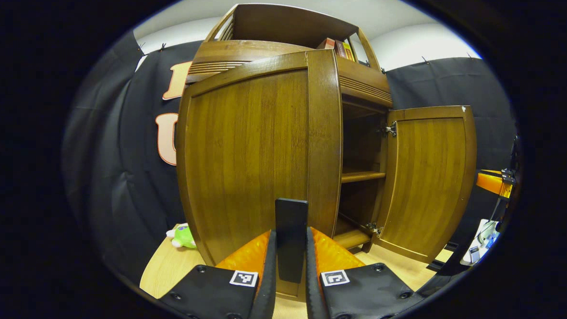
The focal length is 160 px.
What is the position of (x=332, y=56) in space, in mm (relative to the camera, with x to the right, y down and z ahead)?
(62, -151, 148)

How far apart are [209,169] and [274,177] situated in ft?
0.373

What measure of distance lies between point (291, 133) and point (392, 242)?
530 millimetres

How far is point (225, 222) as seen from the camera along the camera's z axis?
229 mm

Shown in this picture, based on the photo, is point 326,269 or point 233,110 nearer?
point 326,269

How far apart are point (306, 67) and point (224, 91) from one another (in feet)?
0.424

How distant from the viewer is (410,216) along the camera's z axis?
308mm

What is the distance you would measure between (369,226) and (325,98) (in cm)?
55.3

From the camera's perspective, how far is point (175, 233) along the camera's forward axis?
0.455 m

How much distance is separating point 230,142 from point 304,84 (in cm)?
13.5

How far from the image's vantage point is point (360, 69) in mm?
329

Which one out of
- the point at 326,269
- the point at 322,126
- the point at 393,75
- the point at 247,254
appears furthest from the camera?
the point at 393,75

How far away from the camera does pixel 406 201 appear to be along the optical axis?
1.085 ft

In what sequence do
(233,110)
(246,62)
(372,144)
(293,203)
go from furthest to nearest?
(372,144)
(246,62)
(233,110)
(293,203)

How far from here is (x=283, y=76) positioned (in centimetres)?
17.5

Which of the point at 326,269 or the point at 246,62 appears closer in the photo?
the point at 326,269

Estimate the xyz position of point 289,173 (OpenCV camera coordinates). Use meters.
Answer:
(0.007, 0.020, 0.185)

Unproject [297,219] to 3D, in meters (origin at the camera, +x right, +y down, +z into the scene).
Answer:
(0.012, 0.063, 0.130)

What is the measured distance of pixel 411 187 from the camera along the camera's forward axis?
317 millimetres

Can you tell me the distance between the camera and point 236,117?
0.665 feet

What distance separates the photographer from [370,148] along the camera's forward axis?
0.472 meters

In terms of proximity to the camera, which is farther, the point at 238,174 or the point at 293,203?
the point at 238,174

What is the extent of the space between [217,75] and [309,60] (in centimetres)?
15.2
